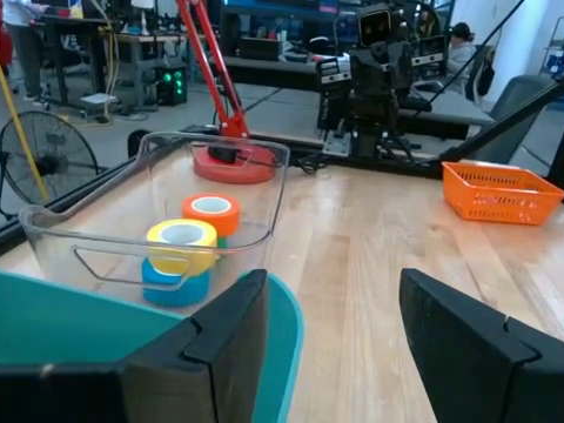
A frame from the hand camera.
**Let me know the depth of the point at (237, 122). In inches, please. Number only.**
25.6

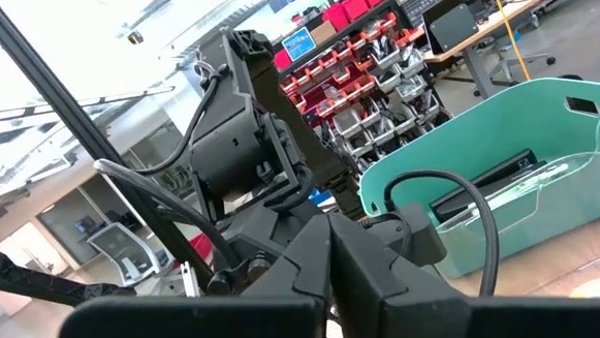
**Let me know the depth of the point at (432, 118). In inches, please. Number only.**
87.3

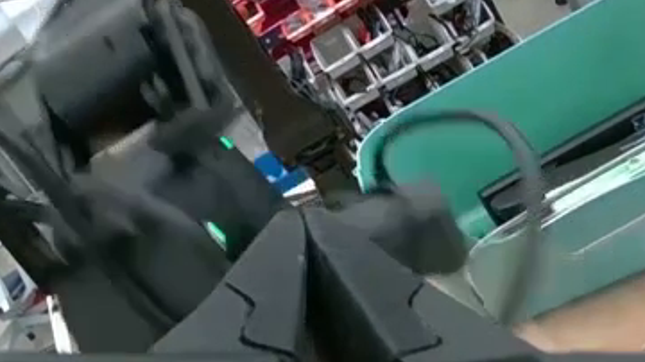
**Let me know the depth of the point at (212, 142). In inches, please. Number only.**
9.7

